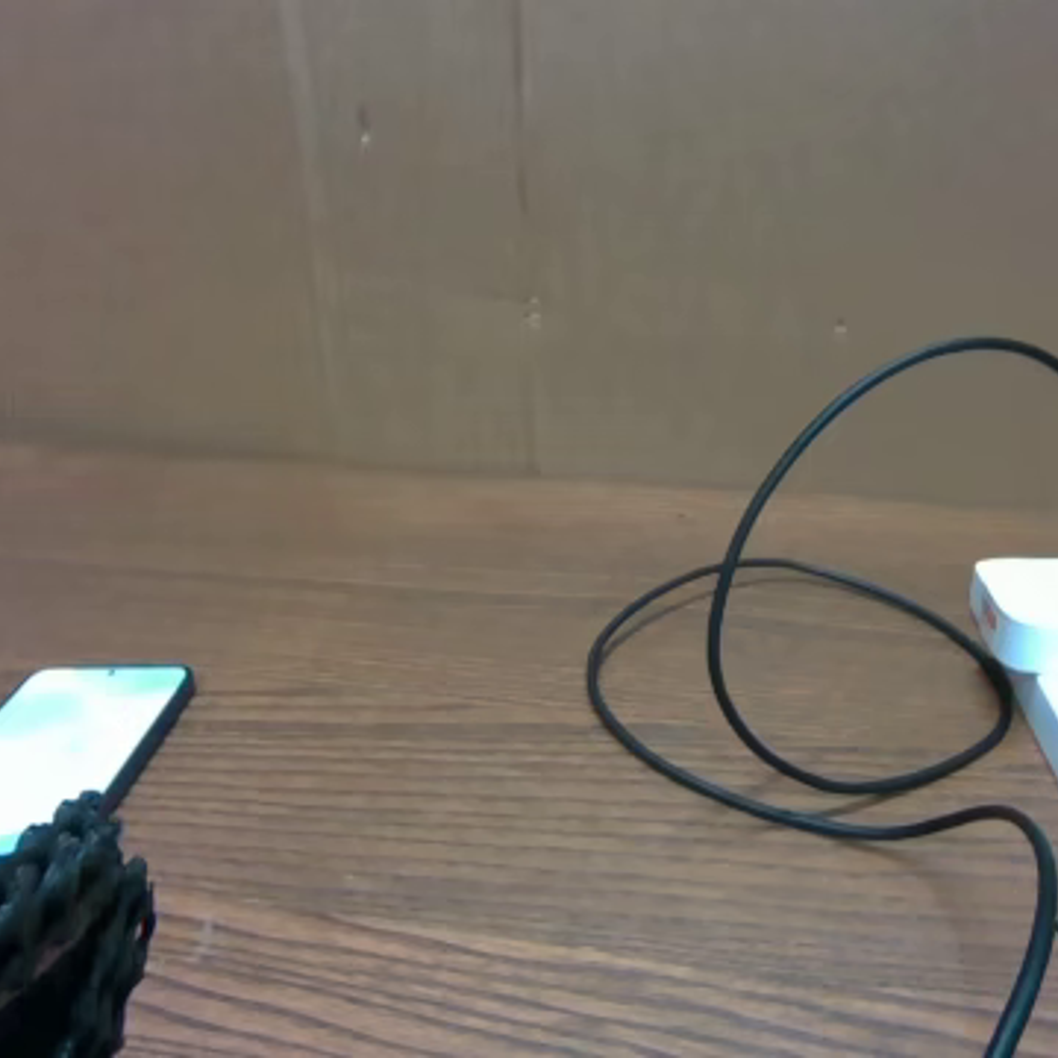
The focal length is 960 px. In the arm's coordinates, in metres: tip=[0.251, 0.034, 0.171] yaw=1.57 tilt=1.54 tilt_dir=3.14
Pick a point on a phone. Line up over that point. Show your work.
Phone: at (77, 730)
Where the gripper would land: below the image
Gap right in the image ~ -0.227 m
Gap up in the image ~ 0.242 m
Image right, in the arm's axes = (cos(yaw), sin(yaw)) = (cos(1.57), sin(1.57)) = (0.001, 1.000)
Image up, in the arm's axes = (-sin(yaw), cos(yaw)) = (-1.000, 0.001)
Move = gap right * image right + gap up * image up = -0.227 * (0.001, 1.000) + 0.242 * (-1.000, 0.001) = (-0.242, -0.227) m
Target = tip + move = (0.251, 0.034) + (-0.242, -0.227) = (0.009, -0.193) m
Length of the move = sqrt((-0.242)**2 + (-0.227)**2) = 0.332 m
Already lined up (within 0.02 m)? 0.332 >= 0.02, so no
